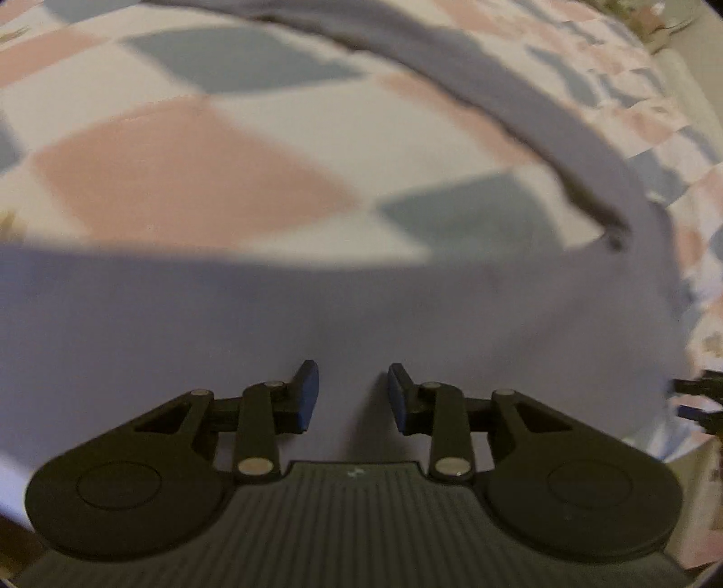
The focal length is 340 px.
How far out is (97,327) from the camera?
4.78 inches

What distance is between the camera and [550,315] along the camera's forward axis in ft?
0.727

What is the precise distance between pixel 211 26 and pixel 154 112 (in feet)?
0.449

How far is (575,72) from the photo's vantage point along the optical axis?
44.7cm

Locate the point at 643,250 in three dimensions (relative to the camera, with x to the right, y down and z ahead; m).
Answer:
(0.370, -0.049, 0.315)

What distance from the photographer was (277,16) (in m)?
0.250

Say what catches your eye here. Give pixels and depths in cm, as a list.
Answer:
- grey garment [316, 312]: 16.6 cm
- checked bedspread [190, 181]: 17.1 cm

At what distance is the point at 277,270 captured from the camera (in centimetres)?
16.4

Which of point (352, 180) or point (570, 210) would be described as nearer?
point (352, 180)

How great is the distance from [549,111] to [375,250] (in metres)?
0.351

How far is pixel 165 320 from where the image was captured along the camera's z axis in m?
0.137

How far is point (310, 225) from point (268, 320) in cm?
6.1

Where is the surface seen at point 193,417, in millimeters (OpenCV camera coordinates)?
(-43, 34, 79)

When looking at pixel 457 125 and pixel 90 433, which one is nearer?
pixel 90 433

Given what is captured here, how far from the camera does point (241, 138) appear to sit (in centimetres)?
19.1

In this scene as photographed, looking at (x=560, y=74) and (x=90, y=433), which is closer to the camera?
(x=90, y=433)

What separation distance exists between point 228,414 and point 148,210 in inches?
5.06

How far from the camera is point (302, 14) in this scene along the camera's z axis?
10.20 inches
